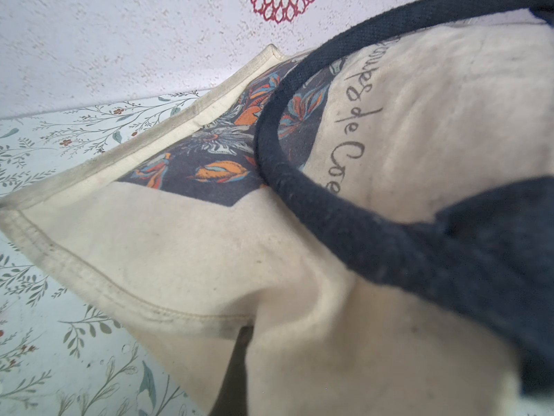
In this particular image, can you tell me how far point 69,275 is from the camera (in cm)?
8.8

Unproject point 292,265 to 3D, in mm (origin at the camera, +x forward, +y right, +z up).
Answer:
(80, 5, -18)

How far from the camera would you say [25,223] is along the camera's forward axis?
10.0 centimetres

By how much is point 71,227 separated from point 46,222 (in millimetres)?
14

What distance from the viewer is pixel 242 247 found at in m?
0.086

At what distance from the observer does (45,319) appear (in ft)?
0.657

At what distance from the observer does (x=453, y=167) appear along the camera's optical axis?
6.9 centimetres

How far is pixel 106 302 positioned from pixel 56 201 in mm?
63

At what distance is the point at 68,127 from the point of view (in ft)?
1.145

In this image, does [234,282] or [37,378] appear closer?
[234,282]

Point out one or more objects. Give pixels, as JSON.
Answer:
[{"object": "navy handle", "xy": [309, 201]}]

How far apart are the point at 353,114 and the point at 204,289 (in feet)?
0.321

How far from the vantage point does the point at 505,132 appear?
64 millimetres

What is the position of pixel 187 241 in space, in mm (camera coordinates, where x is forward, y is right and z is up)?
(88, -35, -12)

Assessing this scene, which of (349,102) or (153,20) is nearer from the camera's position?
(349,102)

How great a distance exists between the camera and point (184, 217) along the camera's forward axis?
95mm

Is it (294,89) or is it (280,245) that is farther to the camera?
(294,89)

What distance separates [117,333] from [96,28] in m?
0.421
